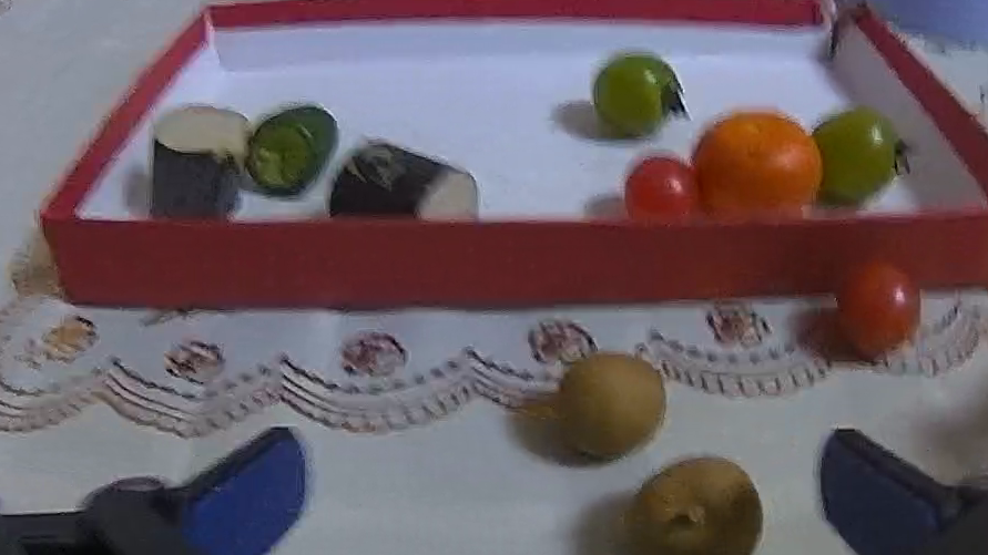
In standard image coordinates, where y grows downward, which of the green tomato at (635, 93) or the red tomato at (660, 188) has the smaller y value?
the green tomato
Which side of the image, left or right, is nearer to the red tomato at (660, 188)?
right
